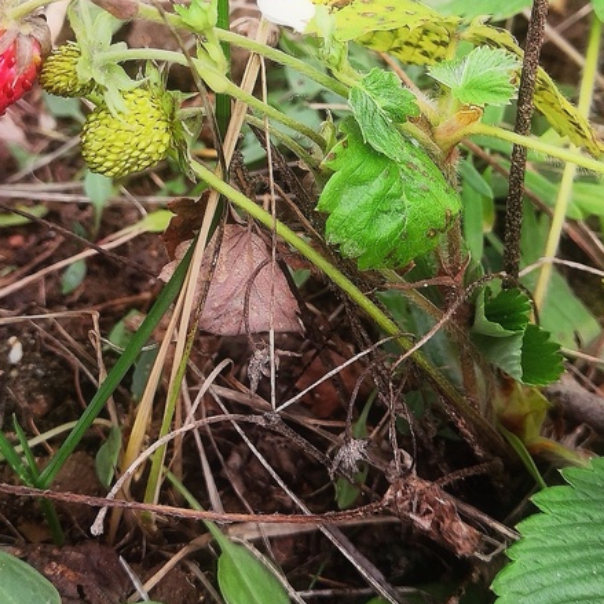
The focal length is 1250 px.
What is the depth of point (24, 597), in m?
0.161
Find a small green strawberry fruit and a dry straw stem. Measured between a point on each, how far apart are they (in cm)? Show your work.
Small green strawberry fruit: pixel (132, 131), depth ≈ 13.7 cm
Dry straw stem: pixel (238, 119), depth ≈ 16.4 cm
Difference across the image ≈ 1.1 cm
Depth difference = 16.4 - 13.7 = 2.7 cm
Distance = √(difference across the image² + depth difference²) = √(1.1² + 2.7²) = 2.9 cm
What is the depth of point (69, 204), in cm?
21.7
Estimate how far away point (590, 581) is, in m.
0.153
